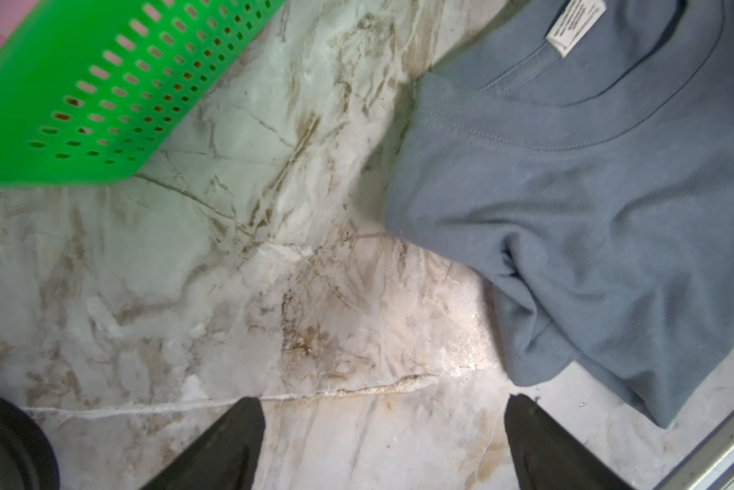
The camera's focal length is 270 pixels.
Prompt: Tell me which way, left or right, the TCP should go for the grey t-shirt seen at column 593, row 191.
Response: Right, no doubt.

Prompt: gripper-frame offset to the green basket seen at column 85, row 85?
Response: 0.114 m left, 0.094 m up and 0.057 m forward from the fingertips.

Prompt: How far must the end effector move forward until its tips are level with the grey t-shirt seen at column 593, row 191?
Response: The grey t-shirt seen at column 593, row 191 is 0.096 m ahead.

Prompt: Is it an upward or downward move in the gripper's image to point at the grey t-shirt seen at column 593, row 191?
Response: Needs to go up.

